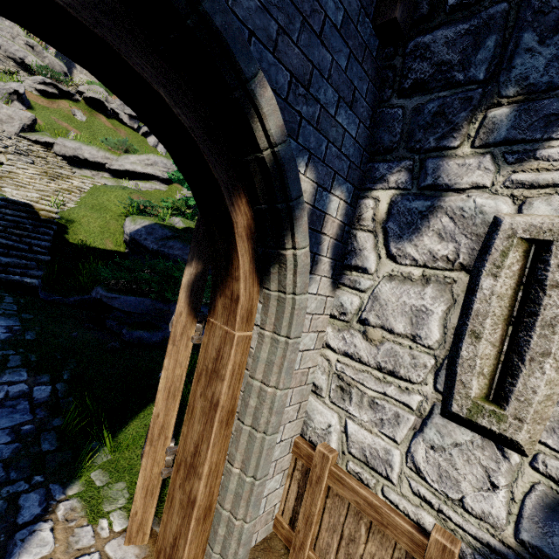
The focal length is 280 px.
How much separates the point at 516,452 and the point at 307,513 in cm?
185

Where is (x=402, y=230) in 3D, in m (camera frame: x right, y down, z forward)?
(1.10, -0.44, 2.50)

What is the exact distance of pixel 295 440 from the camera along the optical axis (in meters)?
2.87

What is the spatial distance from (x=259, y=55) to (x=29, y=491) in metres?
4.31

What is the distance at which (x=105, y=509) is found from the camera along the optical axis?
276 centimetres

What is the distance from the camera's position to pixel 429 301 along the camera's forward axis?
2.28 metres

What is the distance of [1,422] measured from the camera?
3529mm

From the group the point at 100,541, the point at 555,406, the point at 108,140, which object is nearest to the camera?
the point at 555,406

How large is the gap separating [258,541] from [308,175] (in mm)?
3515

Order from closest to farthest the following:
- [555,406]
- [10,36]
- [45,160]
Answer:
1. [555,406]
2. [45,160]
3. [10,36]

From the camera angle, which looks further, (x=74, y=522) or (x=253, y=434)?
(x=74, y=522)

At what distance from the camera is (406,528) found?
6.92ft

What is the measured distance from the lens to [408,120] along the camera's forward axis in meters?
2.54

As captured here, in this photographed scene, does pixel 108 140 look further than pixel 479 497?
Yes

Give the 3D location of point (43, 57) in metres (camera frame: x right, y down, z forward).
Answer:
(-22.10, -20.79, 26.14)

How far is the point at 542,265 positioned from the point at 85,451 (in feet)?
15.2

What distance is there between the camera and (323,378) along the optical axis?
2.84 meters

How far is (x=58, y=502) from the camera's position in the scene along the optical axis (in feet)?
8.92

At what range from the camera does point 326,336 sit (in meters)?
2.88

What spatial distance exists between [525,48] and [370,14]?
1.21 meters

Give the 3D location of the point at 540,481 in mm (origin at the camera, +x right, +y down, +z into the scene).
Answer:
(1619, 1255, 1735)

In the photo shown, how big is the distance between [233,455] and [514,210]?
277 centimetres

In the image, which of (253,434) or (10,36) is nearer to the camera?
(253,434)
